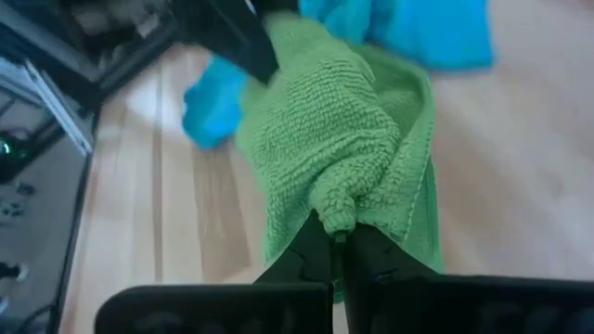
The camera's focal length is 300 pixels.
From this vantage point, how far off is the point at column 199, row 129? Approximately 11.4 inches.
Estimate how far the point at column 356, row 32 lies from the point at column 548, row 175 in the physical scene. Approximately 6.5 inches.
As seen in the photo, which lies farther from the camera: the point at column 356, row 32 or the point at column 107, row 225? The point at column 107, row 225.
At what distance from the camera does the point at column 548, row 175 appear? Approximately 6.0 inches.
Of the point at column 271, row 39 and the point at column 119, row 199, which one is farther from the camera? The point at column 119, row 199.
What's the distance to the point at column 68, row 240 from the camera position? Approximately 14.4 inches.
